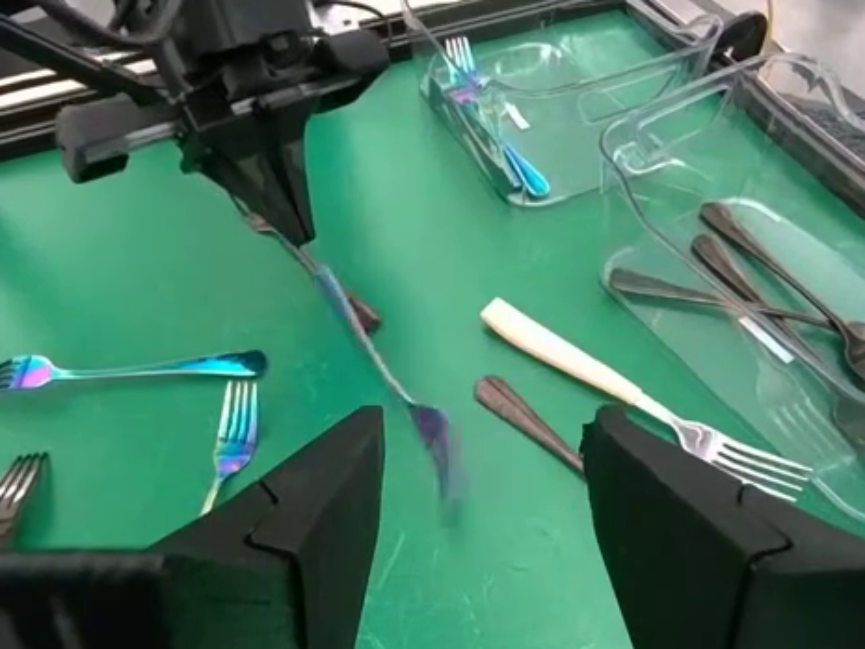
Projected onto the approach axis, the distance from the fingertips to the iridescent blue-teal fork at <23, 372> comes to 0.261 metres.
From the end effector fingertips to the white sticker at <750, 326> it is 0.332 metres.
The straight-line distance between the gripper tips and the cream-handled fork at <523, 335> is 0.280 metres.
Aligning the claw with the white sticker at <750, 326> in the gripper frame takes 0.193 metres right and 0.075 metres down.
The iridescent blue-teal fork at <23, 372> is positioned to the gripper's left.
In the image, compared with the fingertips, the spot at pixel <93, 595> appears lower.
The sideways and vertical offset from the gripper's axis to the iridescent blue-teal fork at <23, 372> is 0.276 metres left and 0.108 metres down.
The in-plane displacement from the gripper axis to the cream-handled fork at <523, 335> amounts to 0.051 metres right and 0.082 metres down.
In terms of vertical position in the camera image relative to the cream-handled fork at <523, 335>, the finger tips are further down.
